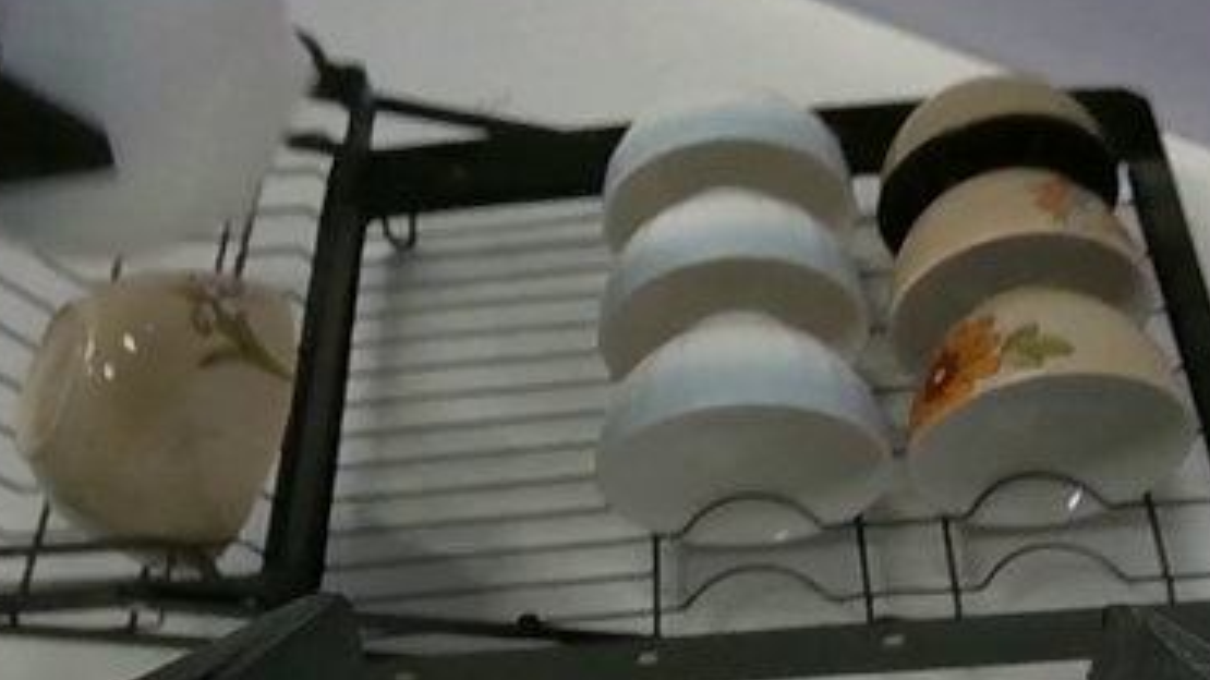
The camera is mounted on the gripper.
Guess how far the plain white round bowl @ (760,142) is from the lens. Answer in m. Maybe 0.559 meters.
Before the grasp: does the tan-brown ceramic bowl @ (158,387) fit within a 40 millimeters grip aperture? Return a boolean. False
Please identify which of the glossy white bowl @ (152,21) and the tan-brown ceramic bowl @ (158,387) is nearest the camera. The nearer one is the glossy white bowl.
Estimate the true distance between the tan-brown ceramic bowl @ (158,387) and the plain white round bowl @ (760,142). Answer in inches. It comes to 10.4 inches.
